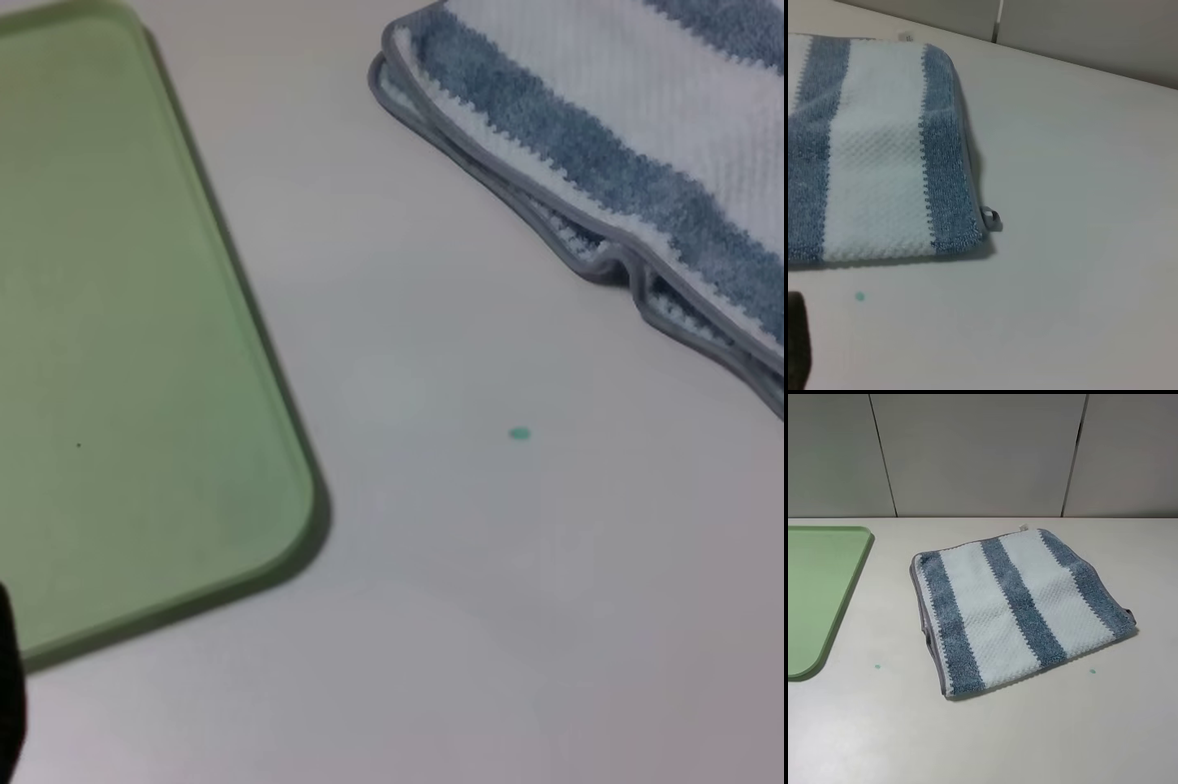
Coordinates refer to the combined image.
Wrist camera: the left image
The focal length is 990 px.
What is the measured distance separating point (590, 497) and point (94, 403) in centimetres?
21.2

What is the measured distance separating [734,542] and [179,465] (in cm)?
22.2

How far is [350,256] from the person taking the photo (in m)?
0.472

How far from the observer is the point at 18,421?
42.4 centimetres

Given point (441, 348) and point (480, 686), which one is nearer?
point (480, 686)

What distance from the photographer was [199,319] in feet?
1.482

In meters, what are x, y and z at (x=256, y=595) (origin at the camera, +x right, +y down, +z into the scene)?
(-0.051, 0.077, 0.378)

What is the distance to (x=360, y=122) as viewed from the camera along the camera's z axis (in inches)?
20.63

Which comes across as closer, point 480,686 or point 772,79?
point 480,686

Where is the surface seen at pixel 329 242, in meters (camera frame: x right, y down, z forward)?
(-0.030, -0.072, 0.477)

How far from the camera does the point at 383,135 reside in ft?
1.700

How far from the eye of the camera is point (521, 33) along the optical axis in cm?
50.0

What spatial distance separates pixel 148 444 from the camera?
16.37 inches

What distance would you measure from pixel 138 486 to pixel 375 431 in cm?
9.9

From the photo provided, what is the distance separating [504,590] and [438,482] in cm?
5.3

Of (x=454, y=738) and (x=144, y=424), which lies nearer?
(x=454, y=738)

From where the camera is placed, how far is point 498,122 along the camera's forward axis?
0.461 meters
